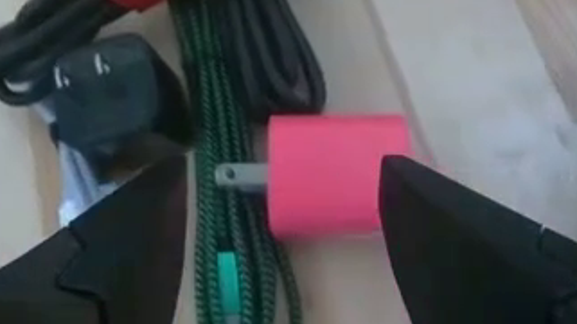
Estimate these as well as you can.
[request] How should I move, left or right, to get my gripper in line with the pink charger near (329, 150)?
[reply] Right
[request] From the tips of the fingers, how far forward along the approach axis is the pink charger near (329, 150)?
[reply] Approximately 4.6 centimetres
